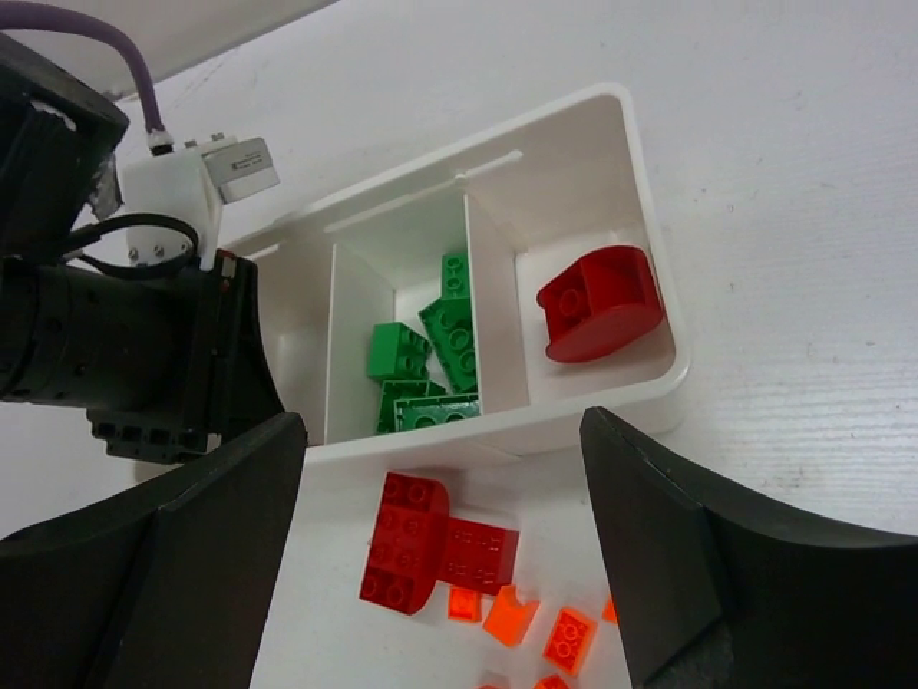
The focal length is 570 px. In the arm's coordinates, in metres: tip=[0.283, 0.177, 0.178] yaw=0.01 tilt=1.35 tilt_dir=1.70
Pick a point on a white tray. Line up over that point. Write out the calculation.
White tray: pixel (547, 187)
Spot straight below the gripper: (608, 510)
Gap right in the picture ~ 0.003 m
Gap up in the picture ~ 0.156 m
Picture right, in the arm's axes = (cos(yaw), sin(yaw)) = (cos(0.01), sin(0.01)) = (1.000, 0.010)
Picture up, in the arm's axes = (-sin(yaw), cos(yaw)) = (-0.010, 1.000)
Move = gap right * picture right + gap up * picture up = 0.003 * (1.000, 0.010) + 0.156 * (-0.010, 1.000) = (0.001, 0.156) m
Target = tip + move = (0.283, 0.177) + (0.001, 0.156) = (0.284, 0.333) m
Distance to move = sqrt(0.001**2 + 0.156**2) = 0.156 m
Already lined up (within 0.02 m)? 0.156 >= 0.02, so no
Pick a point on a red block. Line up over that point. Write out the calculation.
Red block: pixel (600, 305)
Spot straight below the gripper: (608, 510)
Gap right in the picture ~ 0.023 m
Gap up in the picture ~ 0.079 m
Picture right, in the arm's axes = (cos(yaw), sin(yaw)) = (cos(0.01), sin(0.01)) = (1.000, 0.010)
Picture up, in the arm's axes = (-sin(yaw), cos(yaw)) = (-0.010, 1.000)
Move = gap right * picture right + gap up * picture up = 0.023 * (1.000, 0.010) + 0.079 * (-0.010, 1.000) = (0.022, 0.079) m
Target = tip + move = (0.283, 0.177) + (0.022, 0.079) = (0.305, 0.256) m
Distance to move = sqrt(0.022**2 + 0.079**2) = 0.082 m
Already lined up (within 0.02 m)? 0.082 >= 0.02, so no
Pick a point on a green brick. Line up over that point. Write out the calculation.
Green brick: pixel (399, 352)
Spot straight below the gripper: (608, 510)
Gap right in the picture ~ -0.096 m
Gap up in the picture ~ 0.090 m
Picture right, in the arm's axes = (cos(yaw), sin(yaw)) = (cos(0.01), sin(0.01)) = (1.000, 0.010)
Picture up, in the arm's axes = (-sin(yaw), cos(yaw)) = (-0.010, 1.000)
Move = gap right * picture right + gap up * picture up = -0.096 * (1.000, 0.010) + 0.090 * (-0.010, 1.000) = (-0.097, 0.089) m
Target = tip + move = (0.283, 0.177) + (-0.097, 0.089) = (0.186, 0.266) m
Distance to move = sqrt((-0.097)**2 + 0.089**2) = 0.132 m
Already lined up (within 0.02 m)? 0.132 >= 0.02, so no
